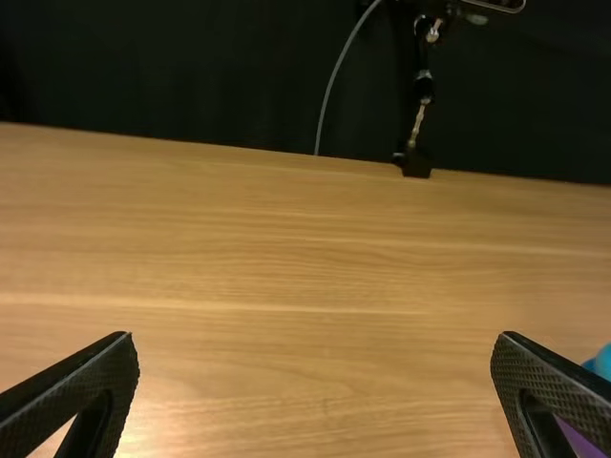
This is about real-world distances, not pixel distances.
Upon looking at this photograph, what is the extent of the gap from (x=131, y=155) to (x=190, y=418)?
402 millimetres

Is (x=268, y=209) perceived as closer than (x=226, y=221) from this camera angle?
No

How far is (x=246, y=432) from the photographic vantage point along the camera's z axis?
224mm

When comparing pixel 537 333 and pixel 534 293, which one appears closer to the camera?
pixel 537 333

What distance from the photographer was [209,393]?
242 mm

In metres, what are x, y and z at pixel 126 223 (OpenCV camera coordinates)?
(-0.187, -0.003, 0.382)

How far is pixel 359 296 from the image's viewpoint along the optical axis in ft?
1.13

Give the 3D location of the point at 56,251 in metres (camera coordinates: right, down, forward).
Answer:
(-0.225, 0.022, 0.330)

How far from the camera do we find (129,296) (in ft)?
0.99

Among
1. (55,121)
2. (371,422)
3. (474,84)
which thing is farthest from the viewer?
(474,84)

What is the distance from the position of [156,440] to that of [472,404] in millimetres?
211

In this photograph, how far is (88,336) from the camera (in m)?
0.26

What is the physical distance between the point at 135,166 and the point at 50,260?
19.9cm

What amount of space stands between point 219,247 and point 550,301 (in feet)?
1.13

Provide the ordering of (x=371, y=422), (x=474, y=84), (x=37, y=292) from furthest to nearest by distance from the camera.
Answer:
(x=474, y=84) > (x=37, y=292) > (x=371, y=422)

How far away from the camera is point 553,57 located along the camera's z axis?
2.143 feet

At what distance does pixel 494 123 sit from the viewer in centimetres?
70.1

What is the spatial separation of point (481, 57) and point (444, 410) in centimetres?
60.3

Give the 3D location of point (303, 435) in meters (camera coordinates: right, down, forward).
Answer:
(-0.003, 0.128, 0.228)

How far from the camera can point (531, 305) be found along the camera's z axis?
37.0 cm

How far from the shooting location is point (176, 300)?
30.6cm

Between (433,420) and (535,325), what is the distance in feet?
0.54

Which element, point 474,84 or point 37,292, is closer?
point 37,292
